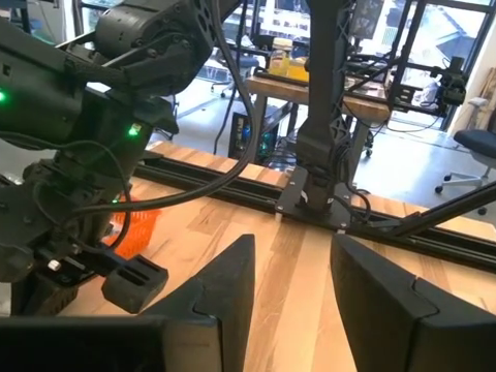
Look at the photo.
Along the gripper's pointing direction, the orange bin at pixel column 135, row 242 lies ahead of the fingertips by 0.278 m.
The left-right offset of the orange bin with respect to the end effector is 0.178 m to the left.
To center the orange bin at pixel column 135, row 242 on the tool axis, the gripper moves 0.178 m to the left and 0.153 m down.
